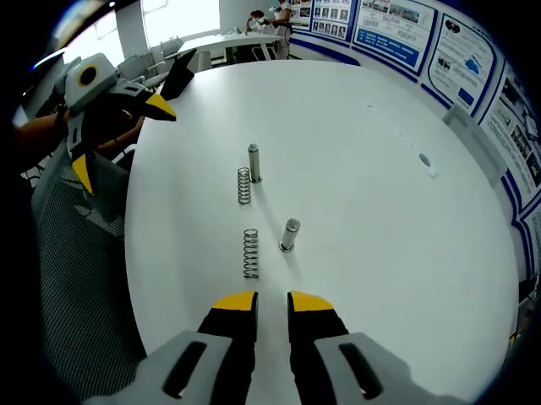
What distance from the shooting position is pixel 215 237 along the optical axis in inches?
7.70

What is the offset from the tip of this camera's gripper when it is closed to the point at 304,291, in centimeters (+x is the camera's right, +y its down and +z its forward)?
(2.8, 2.5, 4.4)

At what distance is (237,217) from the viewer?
0.210m

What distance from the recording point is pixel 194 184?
0.232 m

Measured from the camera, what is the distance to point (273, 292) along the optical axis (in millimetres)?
169

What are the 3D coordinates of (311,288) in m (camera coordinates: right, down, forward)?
(0.040, 0.085, 0.171)

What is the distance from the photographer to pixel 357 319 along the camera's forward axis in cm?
15.2

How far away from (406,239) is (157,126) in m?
0.520

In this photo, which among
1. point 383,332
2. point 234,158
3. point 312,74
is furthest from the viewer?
point 312,74

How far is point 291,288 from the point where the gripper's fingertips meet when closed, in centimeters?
5.2

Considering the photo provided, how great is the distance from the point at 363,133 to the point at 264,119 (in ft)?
0.666

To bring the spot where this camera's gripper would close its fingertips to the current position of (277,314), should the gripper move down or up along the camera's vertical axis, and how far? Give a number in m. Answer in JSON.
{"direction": "down", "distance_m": 0.045}

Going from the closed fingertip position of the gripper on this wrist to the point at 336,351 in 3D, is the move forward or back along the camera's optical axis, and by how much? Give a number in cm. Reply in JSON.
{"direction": "back", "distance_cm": 8.1}

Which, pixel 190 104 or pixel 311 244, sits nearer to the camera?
pixel 311 244

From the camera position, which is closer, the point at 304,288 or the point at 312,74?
the point at 304,288

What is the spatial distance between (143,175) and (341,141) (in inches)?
13.90

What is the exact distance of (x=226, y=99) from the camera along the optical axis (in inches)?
14.10

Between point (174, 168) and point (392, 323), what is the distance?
0.376 meters

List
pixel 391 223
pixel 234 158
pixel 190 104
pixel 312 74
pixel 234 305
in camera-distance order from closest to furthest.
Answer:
1. pixel 234 305
2. pixel 391 223
3. pixel 234 158
4. pixel 190 104
5. pixel 312 74

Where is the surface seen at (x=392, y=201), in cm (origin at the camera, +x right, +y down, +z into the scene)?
(18.2, -1.1, 23.0)

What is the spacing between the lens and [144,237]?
18.9cm

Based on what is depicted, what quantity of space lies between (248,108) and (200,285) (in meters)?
0.338

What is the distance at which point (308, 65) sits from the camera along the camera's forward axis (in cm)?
54.4

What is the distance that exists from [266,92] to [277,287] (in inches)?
16.71

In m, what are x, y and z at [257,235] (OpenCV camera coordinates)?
(-0.018, 0.031, 0.199)

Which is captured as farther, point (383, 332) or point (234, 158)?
point (234, 158)

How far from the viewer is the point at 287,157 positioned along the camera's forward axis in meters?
0.261
